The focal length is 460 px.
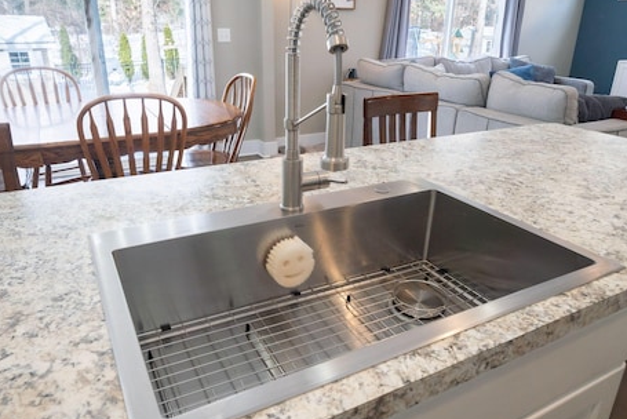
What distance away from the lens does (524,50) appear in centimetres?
626

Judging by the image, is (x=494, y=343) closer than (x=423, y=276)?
Yes

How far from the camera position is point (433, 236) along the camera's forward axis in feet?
3.82

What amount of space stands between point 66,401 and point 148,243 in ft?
1.21

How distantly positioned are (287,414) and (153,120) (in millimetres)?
2211

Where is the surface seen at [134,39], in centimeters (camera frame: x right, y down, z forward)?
(-155, -148, 400)

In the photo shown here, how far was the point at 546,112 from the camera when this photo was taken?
10.1 ft

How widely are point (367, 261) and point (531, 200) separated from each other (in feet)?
1.40

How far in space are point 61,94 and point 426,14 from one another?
409 cm

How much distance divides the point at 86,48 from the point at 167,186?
3359mm

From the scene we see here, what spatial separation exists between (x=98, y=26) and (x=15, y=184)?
10.4ft

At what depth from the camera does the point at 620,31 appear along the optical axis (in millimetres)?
6090

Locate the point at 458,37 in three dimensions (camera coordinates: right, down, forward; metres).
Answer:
(1.86, -2.20, 5.82)

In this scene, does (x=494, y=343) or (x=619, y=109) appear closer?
(x=494, y=343)

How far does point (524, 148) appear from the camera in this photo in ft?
5.14

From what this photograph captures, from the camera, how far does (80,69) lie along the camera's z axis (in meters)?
3.87

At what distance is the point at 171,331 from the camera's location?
2.88 ft

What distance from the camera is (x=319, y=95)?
493 cm

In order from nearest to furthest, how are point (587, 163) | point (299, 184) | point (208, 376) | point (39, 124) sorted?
point (208, 376) < point (299, 184) < point (587, 163) < point (39, 124)

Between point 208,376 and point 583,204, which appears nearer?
point 208,376

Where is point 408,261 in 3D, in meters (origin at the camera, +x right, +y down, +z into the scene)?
(0.24, 0.13, 1.15)

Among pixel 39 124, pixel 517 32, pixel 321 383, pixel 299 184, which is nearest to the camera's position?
pixel 321 383

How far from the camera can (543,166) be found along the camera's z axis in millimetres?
1373
